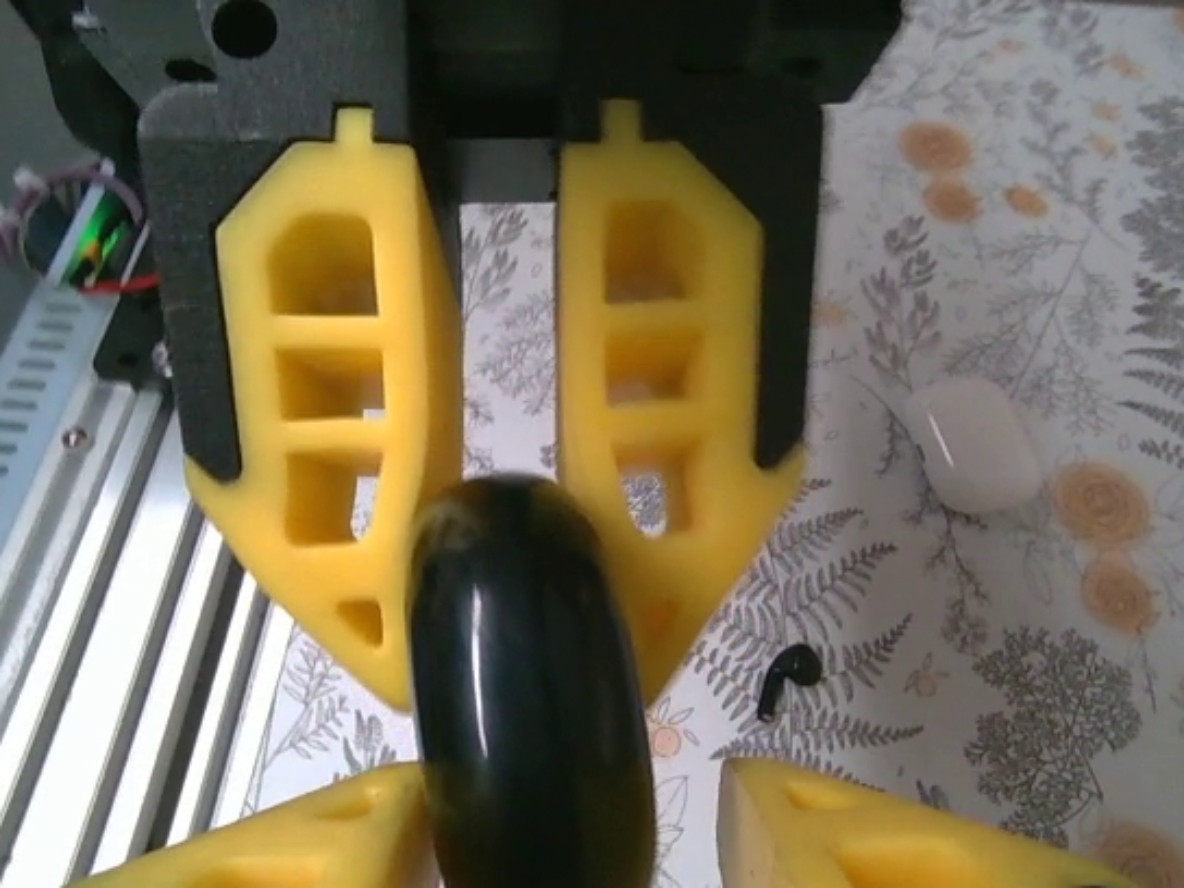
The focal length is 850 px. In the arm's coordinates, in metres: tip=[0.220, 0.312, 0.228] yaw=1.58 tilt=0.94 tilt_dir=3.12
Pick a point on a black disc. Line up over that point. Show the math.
Black disc: at (529, 719)
Going straight down, the gripper lands at: (583, 802)
Gap right in the image: about -0.006 m
Gap up in the image: about 0.003 m
Image right, in the arm's axes = (cos(yaw), sin(yaw)) = (cos(1.58), sin(1.58)) = (-0.009, 1.000)
Image up, in the arm's axes = (-sin(yaw), cos(yaw)) = (-1.000, -0.009)
Move = gap right * image right + gap up * image up = -0.006 * (-0.009, 1.000) + 0.003 * (-1.000, -0.009) = (-0.003, -0.006) m
New position = tip + move = (0.220, 0.312) + (-0.003, -0.006) = (0.217, 0.306) m
Distance to move = sqrt((-0.003)^2 + (-0.006)^2) = 0.007 m
Lined up before moving (within 0.02 m)? 0.007 < 0.02, so yes
